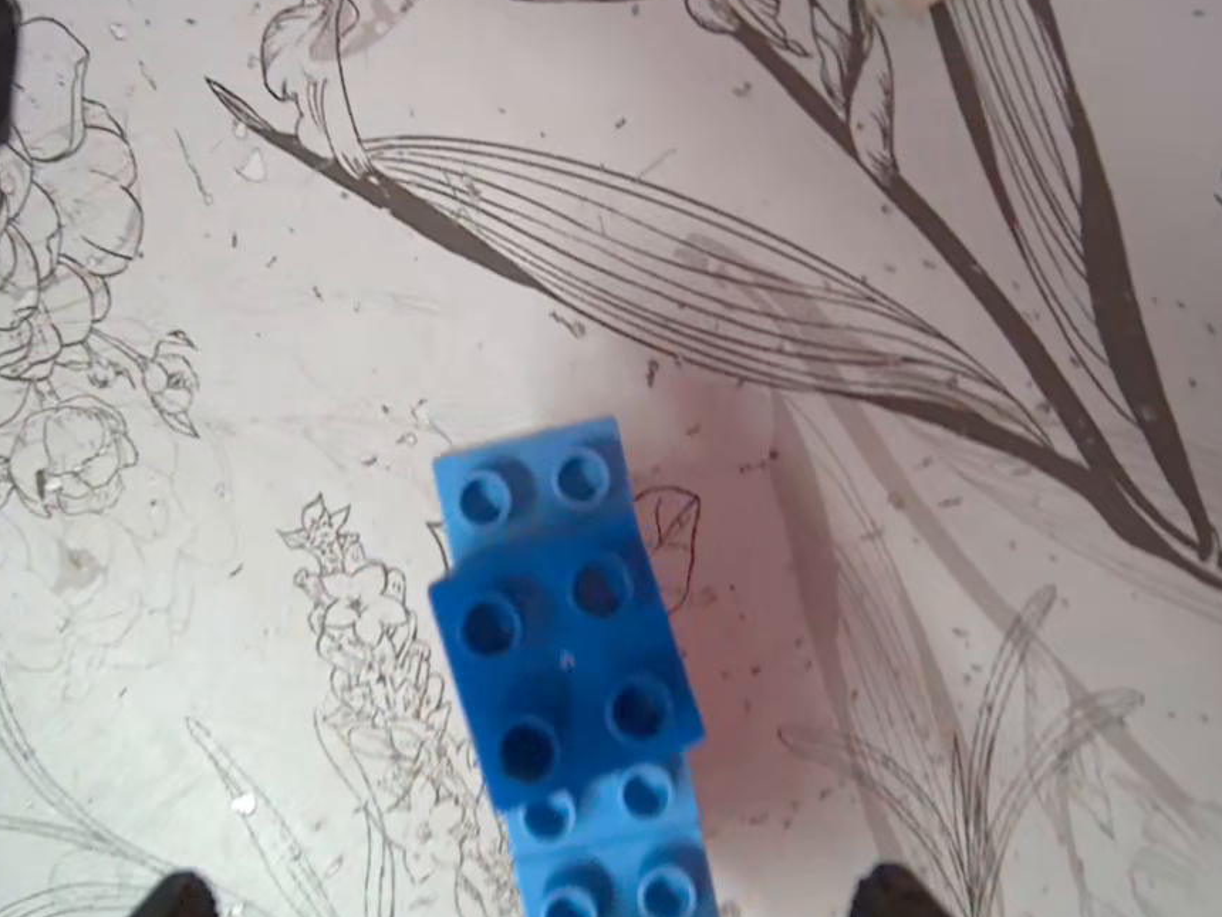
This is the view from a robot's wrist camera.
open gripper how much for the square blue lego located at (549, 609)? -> ~3.1 centimeters
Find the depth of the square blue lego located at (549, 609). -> ~13.4 centimeters
